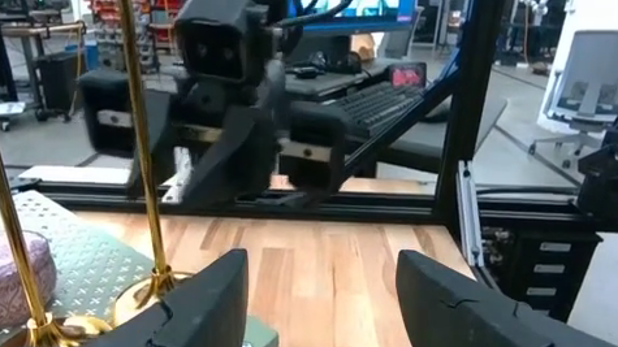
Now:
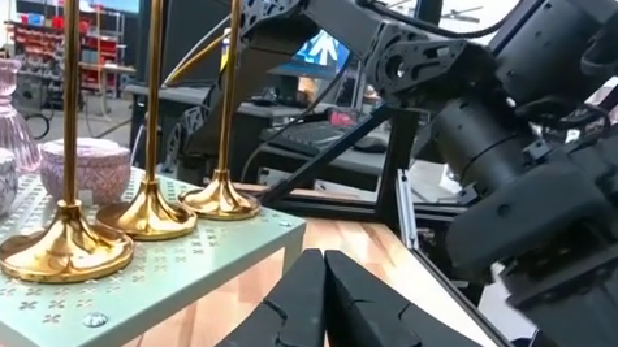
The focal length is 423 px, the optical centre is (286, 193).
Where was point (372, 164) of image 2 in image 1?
[437, 145]
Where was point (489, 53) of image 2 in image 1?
moved
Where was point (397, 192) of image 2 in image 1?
[458, 189]
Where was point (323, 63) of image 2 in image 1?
[381, 13]
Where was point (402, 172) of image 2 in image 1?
[465, 164]
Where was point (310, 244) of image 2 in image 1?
[347, 263]
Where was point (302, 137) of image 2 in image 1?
[355, 111]
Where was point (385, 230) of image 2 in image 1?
[444, 236]
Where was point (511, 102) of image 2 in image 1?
moved
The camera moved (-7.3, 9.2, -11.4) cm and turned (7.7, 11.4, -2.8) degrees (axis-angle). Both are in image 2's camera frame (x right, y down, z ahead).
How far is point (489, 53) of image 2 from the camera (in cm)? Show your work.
In image 1: it moved, so can't triangulate
Depth by eye ≈ 27.0 cm
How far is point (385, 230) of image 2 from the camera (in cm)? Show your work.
In image 1: (444, 236)
Lens distortion: small
With the camera's turn undone = (444, 236) rotated by (-7.7, -11.4, 2.8) degrees = (353, 296)
Disparity in y = 296 - 230 = 66 px
Pixels from centre = 296 - 193 = 103 px
Depth = (focal length × move down - pixels from centre × move ahead) / disparity = (423 × 9.2 - 103 × (-11.4)) / 66 = (3891.6 - (-1174.2)) / 66 = 5065.8 / 66 = 76.8 cm
